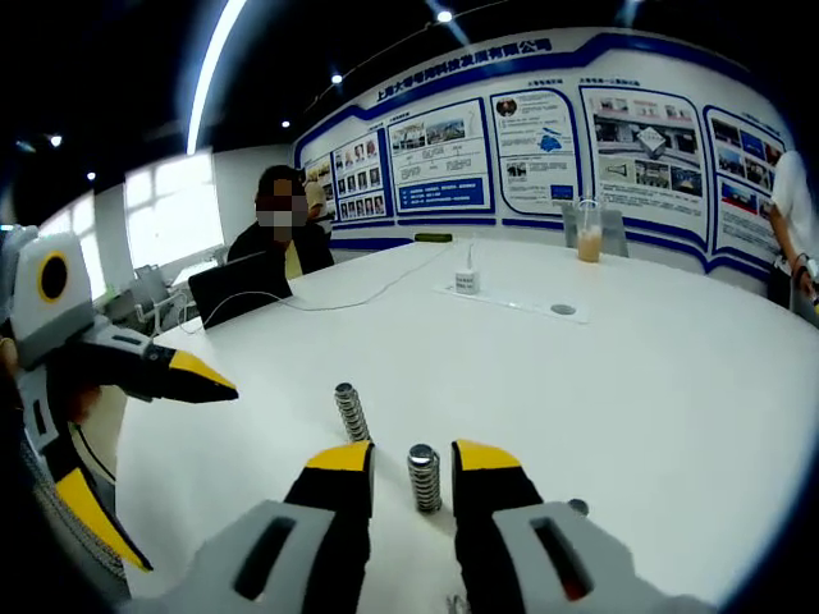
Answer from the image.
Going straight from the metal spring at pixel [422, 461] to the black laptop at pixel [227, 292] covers 21.9 inches.
